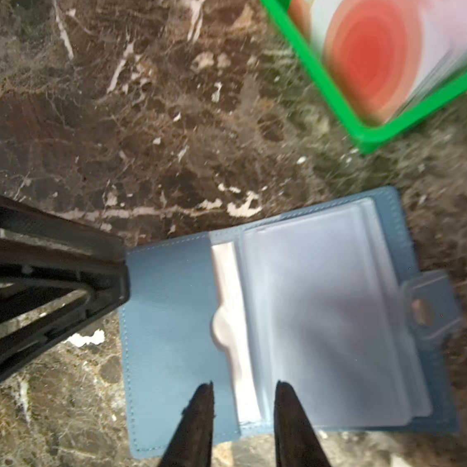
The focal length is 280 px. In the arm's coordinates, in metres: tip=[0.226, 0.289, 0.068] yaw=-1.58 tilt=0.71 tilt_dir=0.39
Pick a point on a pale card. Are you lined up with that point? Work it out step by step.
Pale card: pixel (327, 313)
Where the gripper would land if lowered straight down: (275, 360)
Gap right in the picture: about 0.027 m
Gap up in the picture: about 0.023 m
Picture right, in the arm's axes = (cos(yaw), sin(yaw)) = (cos(-1.58), sin(-1.58)) = (-0.009, -1.000)
Picture up, in the arm's axes = (-sin(yaw), cos(yaw)) = (1.000, -0.009)
Move = gap right * picture right + gap up * picture up = 0.027 * (-0.009, -1.000) + 0.023 * (1.000, -0.009) = (0.023, -0.027) m
Goal = tip + move = (0.226, 0.289) + (0.023, -0.027) = (0.249, 0.262) m
Length of the move = sqrt(0.023^2 + (-0.027)^2) = 0.035 m
Lined up (within 0.02 m)? 0.035 >= 0.02, so no
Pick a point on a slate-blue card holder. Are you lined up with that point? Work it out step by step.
Slate-blue card holder: pixel (299, 309)
Where the gripper would land if lowered straight down: (275, 360)
Gap right in the picture: about 0.013 m
Gap up in the picture: about 0.025 m
Picture right, in the arm's axes = (cos(yaw), sin(yaw)) = (cos(-1.58), sin(-1.58)) = (-0.009, -1.000)
Picture up, in the arm's axes = (-sin(yaw), cos(yaw)) = (1.000, -0.009)
Move = gap right * picture right + gap up * picture up = 0.013 * (-0.009, -1.000) + 0.025 * (1.000, -0.009) = (0.025, -0.013) m
Goal = tip + move = (0.226, 0.289) + (0.025, -0.013) = (0.251, 0.276) m
Length of the move = sqrt(0.025^2 + (-0.013)^2) = 0.028 m
Lined up (within 0.02 m)? 0.028 >= 0.02, so no
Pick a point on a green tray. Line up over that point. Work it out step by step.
Green tray: pixel (396, 127)
Where the gripper would land if lowered straight down: (275, 360)
Gap right in the picture: about 0.057 m
Gap up in the picture: about 0.093 m
Picture right, in the arm's axes = (cos(yaw), sin(yaw)) = (cos(-1.58), sin(-1.58)) = (-0.009, -1.000)
Picture up, in the arm's axes = (-sin(yaw), cos(yaw)) = (1.000, -0.009)
Move = gap right * picture right + gap up * picture up = 0.057 * (-0.009, -1.000) + 0.093 * (1.000, -0.009) = (0.092, -0.058) m
Goal = tip + move = (0.226, 0.289) + (0.092, -0.058) = (0.318, 0.231) m
Length of the move = sqrt(0.092^2 + (-0.058)^2) = 0.109 m
Lined up before the move (within 0.02 m)? 0.109 >= 0.02, so no
